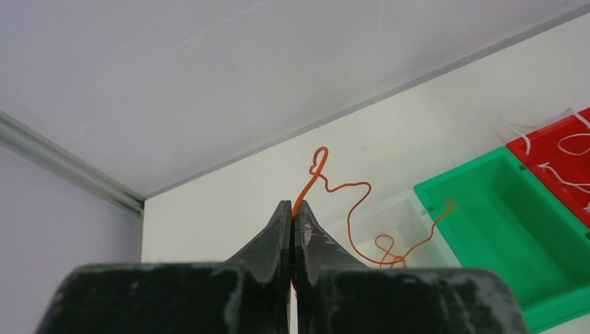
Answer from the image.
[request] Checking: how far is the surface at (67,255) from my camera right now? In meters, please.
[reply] 0.471 meters from the camera.
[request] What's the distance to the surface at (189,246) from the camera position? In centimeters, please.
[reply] The depth is 53.3 centimeters.
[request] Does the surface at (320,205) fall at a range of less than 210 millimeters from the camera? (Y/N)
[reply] N
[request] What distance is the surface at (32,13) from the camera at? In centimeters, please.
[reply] Its depth is about 35.8 centimeters.
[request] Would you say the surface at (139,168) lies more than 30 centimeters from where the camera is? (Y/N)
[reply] Y
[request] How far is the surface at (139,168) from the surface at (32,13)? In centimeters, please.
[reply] ~29.2 centimeters
